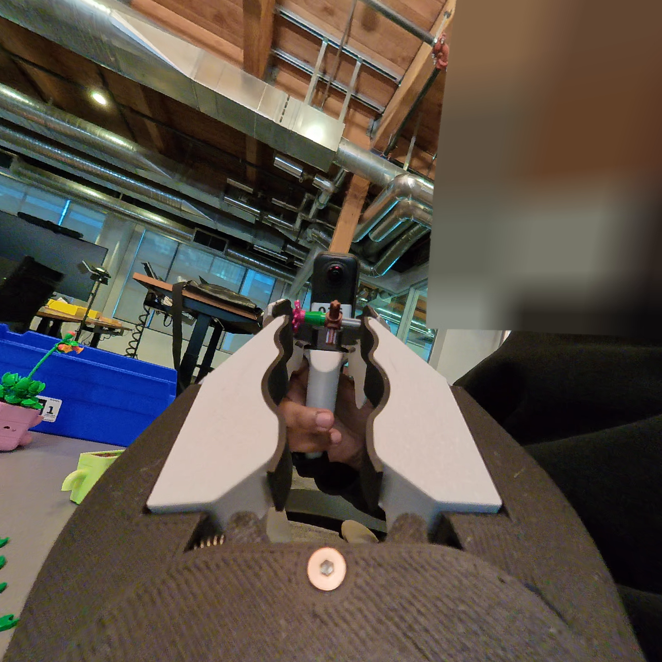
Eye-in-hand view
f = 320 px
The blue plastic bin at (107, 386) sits 43 cm from the camera.
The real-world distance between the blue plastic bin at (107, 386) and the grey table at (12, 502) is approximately 19 cm.
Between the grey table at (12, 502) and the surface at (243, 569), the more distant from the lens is the grey table at (12, 502).
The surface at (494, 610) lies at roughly 4 cm from the camera.
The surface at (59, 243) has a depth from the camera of 508 cm.
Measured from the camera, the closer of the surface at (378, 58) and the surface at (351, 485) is the surface at (351, 485).
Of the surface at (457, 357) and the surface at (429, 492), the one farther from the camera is the surface at (457, 357).
